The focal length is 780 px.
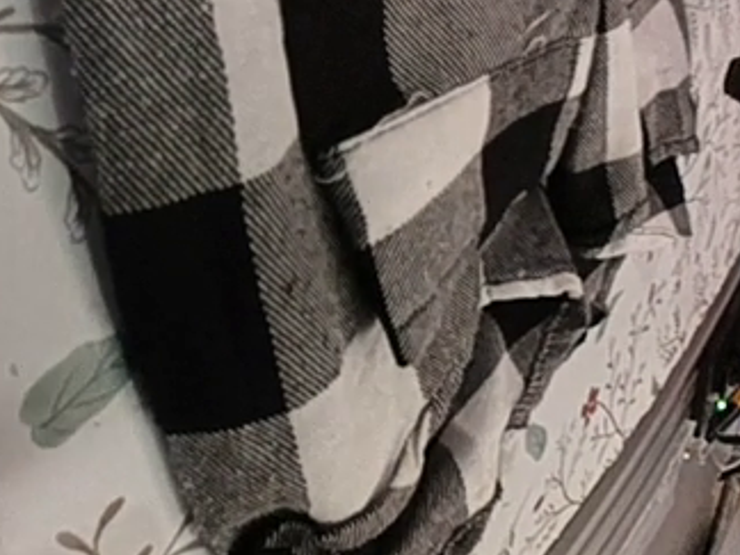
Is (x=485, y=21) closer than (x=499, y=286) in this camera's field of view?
Yes

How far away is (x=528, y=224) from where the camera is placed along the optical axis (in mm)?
196

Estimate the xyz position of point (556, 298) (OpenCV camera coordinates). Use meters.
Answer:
(0.050, 0.006, 0.204)

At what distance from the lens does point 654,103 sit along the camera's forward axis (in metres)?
0.251

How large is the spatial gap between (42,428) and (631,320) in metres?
0.288

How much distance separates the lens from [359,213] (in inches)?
5.06

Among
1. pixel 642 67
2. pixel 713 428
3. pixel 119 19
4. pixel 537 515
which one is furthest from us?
pixel 713 428

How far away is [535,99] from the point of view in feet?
0.552

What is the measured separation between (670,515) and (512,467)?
39.0 centimetres

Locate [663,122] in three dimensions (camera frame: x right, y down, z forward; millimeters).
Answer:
(103, -52, 256)

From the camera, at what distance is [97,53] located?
0.295 feet

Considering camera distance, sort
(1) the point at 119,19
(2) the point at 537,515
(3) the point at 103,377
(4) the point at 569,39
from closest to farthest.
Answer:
(1) the point at 119,19, (3) the point at 103,377, (4) the point at 569,39, (2) the point at 537,515

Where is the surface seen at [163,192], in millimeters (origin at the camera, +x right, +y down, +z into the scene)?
(-28, -11, 102)

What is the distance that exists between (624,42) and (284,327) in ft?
0.407

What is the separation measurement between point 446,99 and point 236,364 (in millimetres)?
60

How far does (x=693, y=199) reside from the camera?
40.7cm

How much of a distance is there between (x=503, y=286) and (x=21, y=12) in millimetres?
134

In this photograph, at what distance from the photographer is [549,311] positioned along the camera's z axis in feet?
0.670

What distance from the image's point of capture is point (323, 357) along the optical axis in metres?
0.126

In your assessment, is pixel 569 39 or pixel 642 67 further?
pixel 642 67

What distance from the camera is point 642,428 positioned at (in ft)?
1.355

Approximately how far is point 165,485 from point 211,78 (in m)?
0.071

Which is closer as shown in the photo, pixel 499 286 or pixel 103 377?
pixel 103 377
